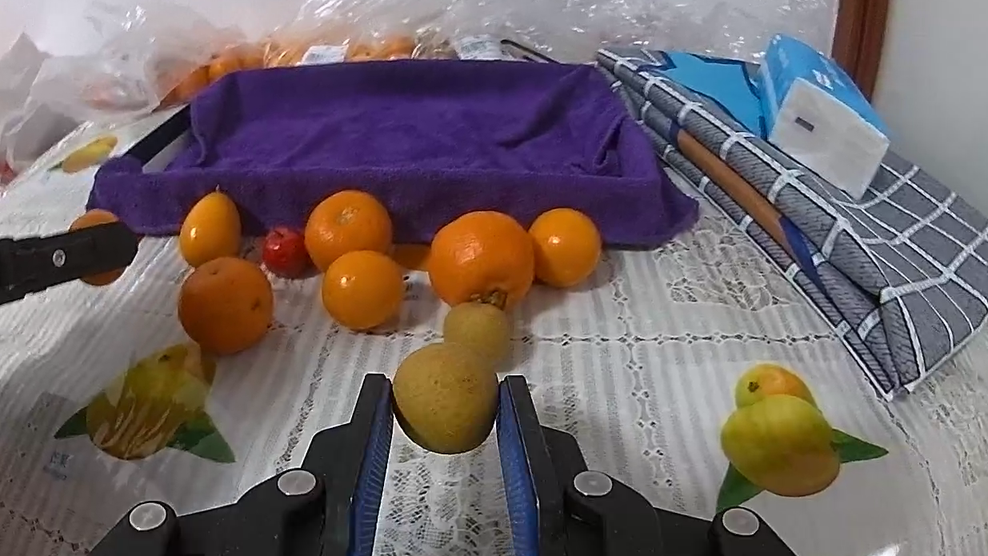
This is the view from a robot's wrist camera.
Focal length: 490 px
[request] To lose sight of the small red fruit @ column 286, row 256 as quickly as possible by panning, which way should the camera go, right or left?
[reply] right
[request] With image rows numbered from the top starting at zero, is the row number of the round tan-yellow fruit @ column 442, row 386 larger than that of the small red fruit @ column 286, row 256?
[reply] yes
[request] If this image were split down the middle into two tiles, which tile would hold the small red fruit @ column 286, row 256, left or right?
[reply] left
